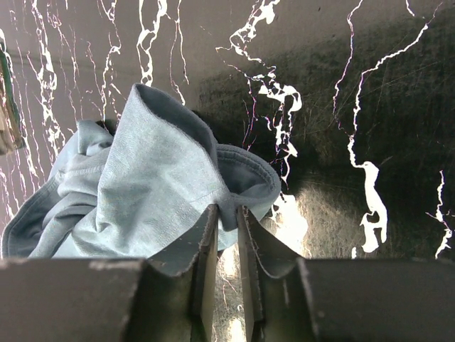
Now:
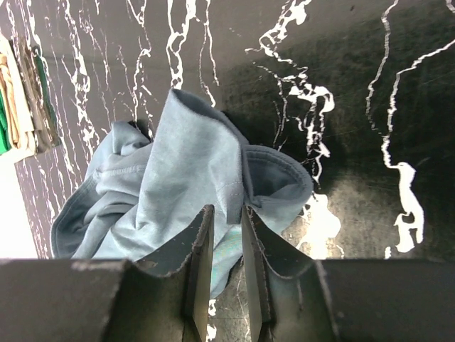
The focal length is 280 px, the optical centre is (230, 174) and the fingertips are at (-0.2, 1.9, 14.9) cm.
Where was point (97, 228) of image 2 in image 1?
[54, 230]
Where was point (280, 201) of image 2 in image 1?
[248, 201]
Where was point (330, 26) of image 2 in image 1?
[298, 26]
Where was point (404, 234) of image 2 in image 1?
[369, 234]
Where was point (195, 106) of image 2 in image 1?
[158, 103]
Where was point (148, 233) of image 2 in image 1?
[110, 236]
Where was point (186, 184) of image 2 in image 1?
[149, 185]
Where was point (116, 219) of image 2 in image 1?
[76, 221]
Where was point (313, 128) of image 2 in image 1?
[282, 128]
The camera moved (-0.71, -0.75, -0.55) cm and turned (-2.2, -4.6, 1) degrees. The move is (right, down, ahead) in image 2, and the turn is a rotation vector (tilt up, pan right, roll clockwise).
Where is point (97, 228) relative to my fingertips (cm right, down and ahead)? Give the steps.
Same point in image 1: (54, 230)
Lens distortion: small, but the shift is too small to rely on once the turn is undone
Estimated depth ~ 23.7 cm
Right of the camera = (x - centre x) * depth / focal length = (97 - 230) * 23.7 / 280 = -11.3 cm
Down from the camera = (y - centre y) * depth / focal length = (228 - 174) * 23.7 / 280 = 4.6 cm
From the fingertips = (right, down, depth) - fingertips = (-11.3, 4.6, 23.7) - (-0.2, 1.9, 14.9) = (-11.1, 2.7, 8.8) cm
Between the fingers? no
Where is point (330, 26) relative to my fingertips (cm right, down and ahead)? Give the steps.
Same point in image 1: (298, 26)
Lens distortion: small
Without the rotation = (298, 26) rotated by (2.2, 4.6, -1) degrees = (321, 7)
Shift in y = 7 - 26 = -19 px
Pixels from centre = 7 - 174 = -167 px
Depth = (focal length * move down - pixels from centre * move ahead) / shift = (280 * (-0.75) - (-167) * (-0.55)) / (-19) = (-210 - 91.85) / (-19) = -301.85 / (-19) = 15.9 cm
Right of the camera ~ 5.8 cm
Down from the camera ~ -8.5 cm
From the fingertips = (right, down, depth) - fingertips = (5.8, -8.5, 15.9) - (-0.2, 1.9, 14.9) = (6.0, -10.4, 1.0) cm
Between the fingers? no
